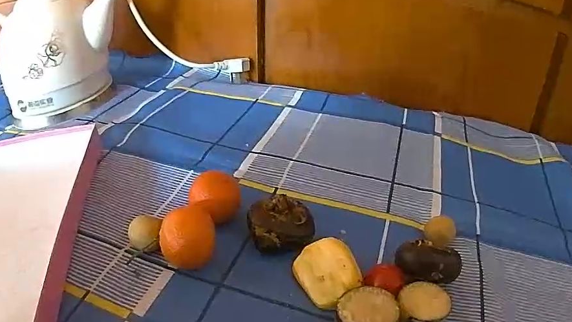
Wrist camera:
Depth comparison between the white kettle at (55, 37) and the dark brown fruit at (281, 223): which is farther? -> white kettle
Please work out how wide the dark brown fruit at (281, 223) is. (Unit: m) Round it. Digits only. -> 0.05
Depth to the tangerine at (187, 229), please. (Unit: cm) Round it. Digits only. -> 25
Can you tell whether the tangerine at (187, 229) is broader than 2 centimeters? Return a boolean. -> True
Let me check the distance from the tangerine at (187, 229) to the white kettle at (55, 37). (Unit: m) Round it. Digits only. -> 0.32
